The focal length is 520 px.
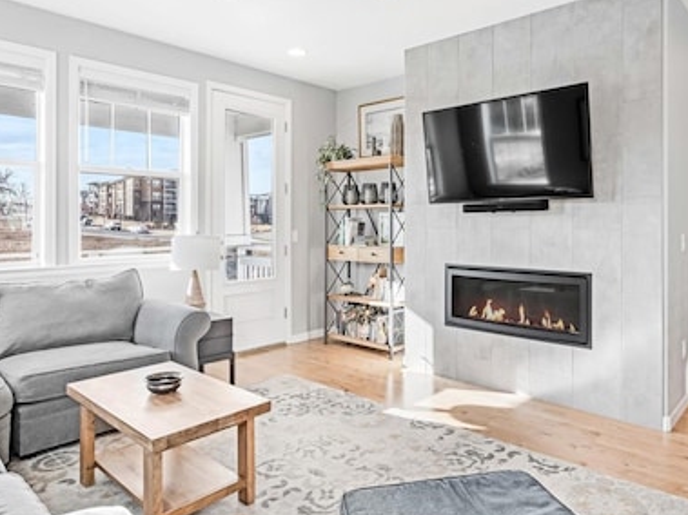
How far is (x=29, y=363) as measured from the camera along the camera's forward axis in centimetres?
294

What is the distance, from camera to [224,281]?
4727 millimetres

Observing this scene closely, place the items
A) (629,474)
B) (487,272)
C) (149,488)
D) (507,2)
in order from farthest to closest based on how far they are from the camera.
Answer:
1. (487,272)
2. (507,2)
3. (629,474)
4. (149,488)

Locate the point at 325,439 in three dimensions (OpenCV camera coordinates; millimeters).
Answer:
(-86, 998, 2941)

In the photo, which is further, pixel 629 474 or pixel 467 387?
pixel 467 387

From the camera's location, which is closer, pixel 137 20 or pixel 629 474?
pixel 629 474

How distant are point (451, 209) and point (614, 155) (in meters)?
1.26

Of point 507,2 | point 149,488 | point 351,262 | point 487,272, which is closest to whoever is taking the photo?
point 149,488

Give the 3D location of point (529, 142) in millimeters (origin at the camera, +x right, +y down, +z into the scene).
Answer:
(1206, -748, 3235)

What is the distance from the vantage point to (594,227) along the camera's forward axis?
10.4 feet

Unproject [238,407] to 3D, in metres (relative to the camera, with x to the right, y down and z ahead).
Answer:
(-0.42, 0.61, 2.22)

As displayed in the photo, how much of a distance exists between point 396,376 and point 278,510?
1995 millimetres

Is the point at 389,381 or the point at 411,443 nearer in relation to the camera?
the point at 411,443

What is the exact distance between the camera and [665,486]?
7.72 feet

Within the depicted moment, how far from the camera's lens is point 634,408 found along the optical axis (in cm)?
305

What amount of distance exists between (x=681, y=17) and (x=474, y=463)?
2.97m

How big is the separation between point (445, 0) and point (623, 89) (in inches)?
48.7

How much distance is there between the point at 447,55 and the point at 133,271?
2816 mm

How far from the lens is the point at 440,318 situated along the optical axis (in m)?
4.09

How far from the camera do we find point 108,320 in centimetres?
349

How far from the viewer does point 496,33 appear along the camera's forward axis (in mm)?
3552

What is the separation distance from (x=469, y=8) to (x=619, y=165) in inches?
55.6

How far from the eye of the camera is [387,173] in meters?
5.07
